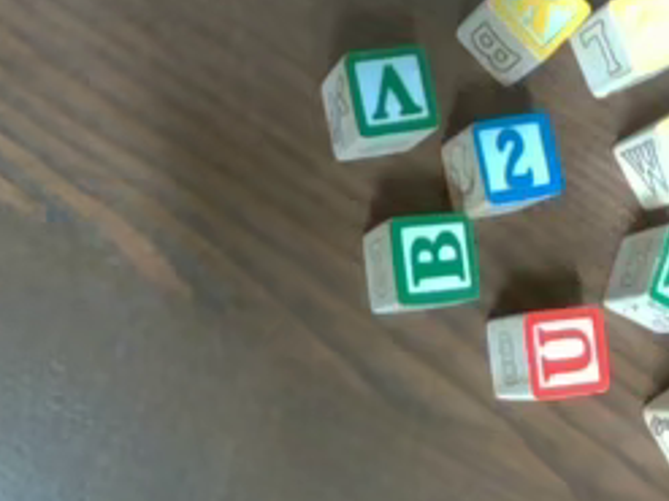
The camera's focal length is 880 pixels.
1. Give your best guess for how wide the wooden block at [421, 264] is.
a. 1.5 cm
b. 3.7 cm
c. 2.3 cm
b.
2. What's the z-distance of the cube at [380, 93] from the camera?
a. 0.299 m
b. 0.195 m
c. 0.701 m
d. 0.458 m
a.
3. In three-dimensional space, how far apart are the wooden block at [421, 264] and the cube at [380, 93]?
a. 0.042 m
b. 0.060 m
b.
